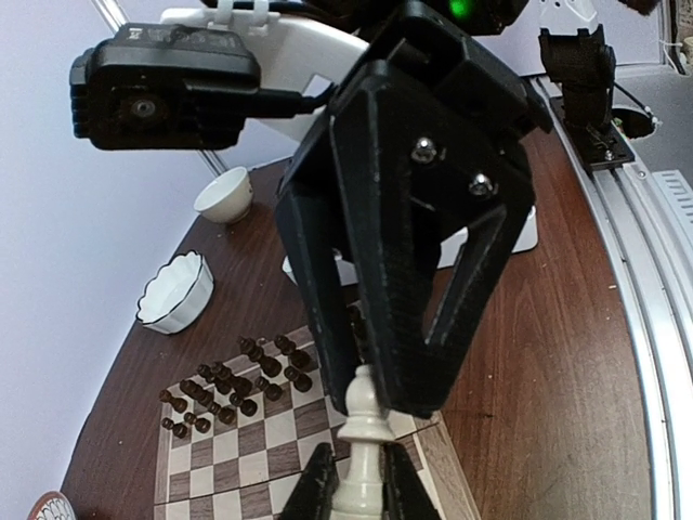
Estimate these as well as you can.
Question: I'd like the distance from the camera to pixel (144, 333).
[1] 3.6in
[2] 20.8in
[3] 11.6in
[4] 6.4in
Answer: 2

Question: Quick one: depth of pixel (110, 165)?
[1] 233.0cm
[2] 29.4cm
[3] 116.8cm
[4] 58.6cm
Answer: 4

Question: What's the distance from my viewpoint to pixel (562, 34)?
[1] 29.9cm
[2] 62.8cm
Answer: 1

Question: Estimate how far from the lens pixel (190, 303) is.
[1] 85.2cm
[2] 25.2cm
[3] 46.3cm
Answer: 3

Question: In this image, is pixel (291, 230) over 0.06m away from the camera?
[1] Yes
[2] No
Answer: 1

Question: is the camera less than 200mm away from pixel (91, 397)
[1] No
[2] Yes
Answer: 1

